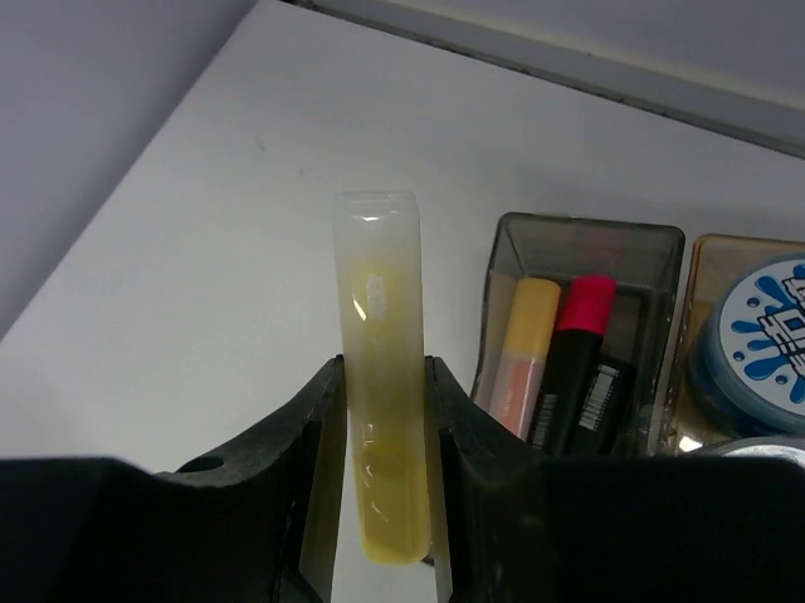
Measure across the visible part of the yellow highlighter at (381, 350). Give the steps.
Physical size: about 11.0 cm
Opposite edges: (374, 193), (392, 563)
Size in pixels = sqrt((392 - 374)^2 + (563 - 193)^2) = 370 px
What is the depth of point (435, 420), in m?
0.100
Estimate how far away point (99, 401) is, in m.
0.381
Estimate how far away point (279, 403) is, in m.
0.323
